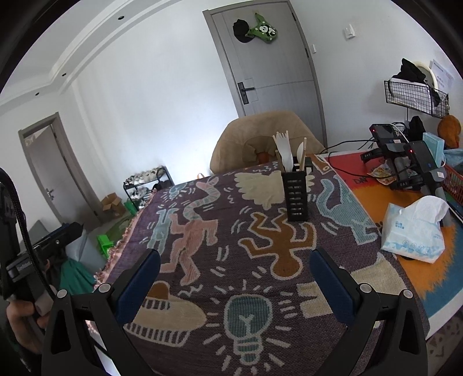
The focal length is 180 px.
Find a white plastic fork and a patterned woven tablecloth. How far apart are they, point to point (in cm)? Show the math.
White plastic fork: pixel (282, 154), depth ≈ 32.1 cm
Patterned woven tablecloth: pixel (219, 260), depth ≈ 35.3 cm
Offset in the image plane ≈ 24.5 cm
Depth offset = 35.3 - 32.1 = 3.2 cm
Straight-line distance = sqrt(offset in the image plane^2 + depth offset^2) = sqrt(24.5^2 + 3.2^2) = 24.7 cm
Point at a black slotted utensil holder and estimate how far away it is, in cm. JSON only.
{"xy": [296, 194], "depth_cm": 34.2}
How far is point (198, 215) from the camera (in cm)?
50.8
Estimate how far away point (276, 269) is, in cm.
29.8
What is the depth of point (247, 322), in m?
0.229
